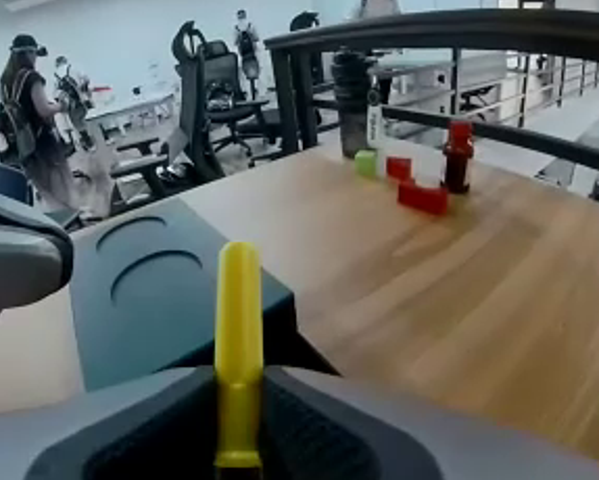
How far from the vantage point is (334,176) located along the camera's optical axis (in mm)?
559

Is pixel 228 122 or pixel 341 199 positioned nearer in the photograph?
pixel 341 199

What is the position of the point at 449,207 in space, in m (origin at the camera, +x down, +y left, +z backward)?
(-0.043, -0.211, -0.432)

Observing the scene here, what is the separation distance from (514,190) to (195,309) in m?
0.485

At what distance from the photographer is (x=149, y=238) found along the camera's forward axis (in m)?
0.301

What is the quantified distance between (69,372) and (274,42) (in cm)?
117.8

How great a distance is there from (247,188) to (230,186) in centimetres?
4.2

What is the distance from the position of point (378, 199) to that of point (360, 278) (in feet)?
0.591

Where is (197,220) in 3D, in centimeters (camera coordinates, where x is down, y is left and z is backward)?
(-2.1, 10.8, -32.2)

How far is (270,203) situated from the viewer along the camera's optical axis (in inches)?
19.64

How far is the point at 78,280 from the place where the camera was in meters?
0.246

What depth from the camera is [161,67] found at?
463.3 centimetres

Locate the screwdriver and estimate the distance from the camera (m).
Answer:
[238, 318], 0.118 m

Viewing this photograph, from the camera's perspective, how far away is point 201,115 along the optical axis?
123.4cm

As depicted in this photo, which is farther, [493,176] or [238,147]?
[238,147]

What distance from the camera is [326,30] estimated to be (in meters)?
0.833

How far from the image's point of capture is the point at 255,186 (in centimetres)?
56.2

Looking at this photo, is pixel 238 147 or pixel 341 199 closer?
pixel 341 199
